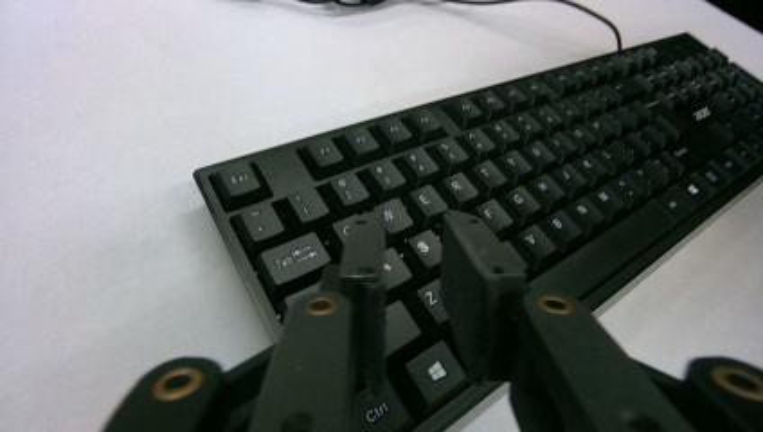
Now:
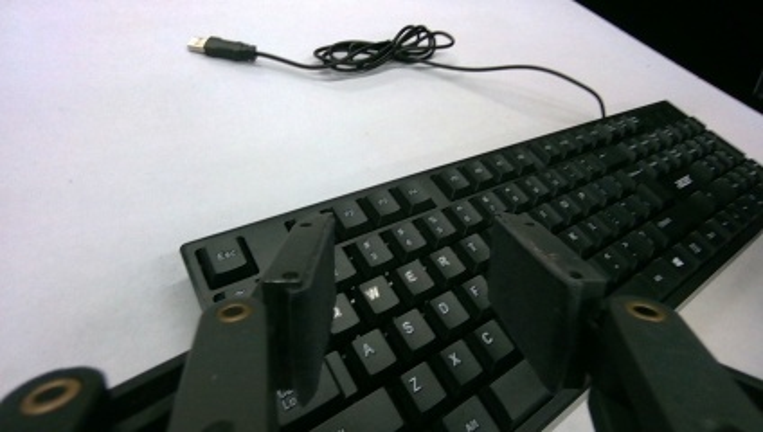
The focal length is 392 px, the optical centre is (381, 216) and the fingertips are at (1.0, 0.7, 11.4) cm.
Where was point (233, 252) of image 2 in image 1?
[246, 177]
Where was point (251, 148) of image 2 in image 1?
[257, 82]
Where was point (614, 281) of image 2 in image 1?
[626, 210]
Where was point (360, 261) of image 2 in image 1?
[374, 185]
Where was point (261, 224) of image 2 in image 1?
[272, 151]
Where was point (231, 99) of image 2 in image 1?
[234, 35]
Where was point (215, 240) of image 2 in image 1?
[227, 166]
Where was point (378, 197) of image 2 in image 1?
[389, 125]
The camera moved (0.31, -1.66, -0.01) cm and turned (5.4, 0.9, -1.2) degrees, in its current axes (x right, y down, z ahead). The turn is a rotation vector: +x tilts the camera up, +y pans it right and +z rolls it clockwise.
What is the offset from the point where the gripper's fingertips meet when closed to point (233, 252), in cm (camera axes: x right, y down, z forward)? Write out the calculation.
Same point in image 1: (246, 177)
Lens distortion: small
Corrected for the turn = (246, 177) rotated by (-5.4, -0.9, 1.2) degrees = (240, 211)
Shift in y = 211 - 252 = -41 px
Pixels from centre = 211 - 216 = -5 px
Depth = (focal length * move down - pixels from centre * move ahead) / shift = (392 * (-1.66) - (-5) * (-0.01)) / (-41) = (-650.72 - 0.05) / (-41) = -650.77 / (-41) = 15.9 cm
Right of the camera = (x - centre x) * depth / focal length = (233 - 381) * 15.9 / 392 = -6.0 cm
Down from the camera = (y - centre y) * depth / focal length = (252 - 216) * 15.9 / 392 = 1.5 cm
From the fingertips = (right, down, depth) - fingertips = (-6.0, 1.5, 15.9) - (1.0, 0.7, 11.4) = (-7.0, 0.8, 4.5) cm
Would closing now pinch that exact spot? no
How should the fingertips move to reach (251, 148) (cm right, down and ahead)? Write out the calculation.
Same point in image 1: (257, 82)
Lens distortion: small
Corrected for the turn = (257, 82) rotated by (-5.4, -0.9, 1.2) degrees = (256, 119)
Shift in y = 119 - 148 = -29 px
Pixels from centre = 119 - 216 = -97 px
Depth = (focal length * move down - pixels from centre * move ahead) / shift = (392 * (-1.66) - (-97) * (-0.01)) / (-29) = (-650.72 - 0.97) / (-29) = -651.69 / (-29) = 22.5 cm
Right of the camera = (x - centre x) * depth / focal length = (251 - 381) * 22.5 / 392 = -7.5 cm
Down from the camera = (y - centre y) * depth / focal length = (148 - 216) * 22.5 / 392 = -3.9 cm
From the fingertips = (right, down, depth) - fingertips = (-7.5, -3.9, 22.5) - (1.0, 0.7, 11.4) = (-8.5, -4.6, 11.1) cm
Would closing now pinch that exact spot? no
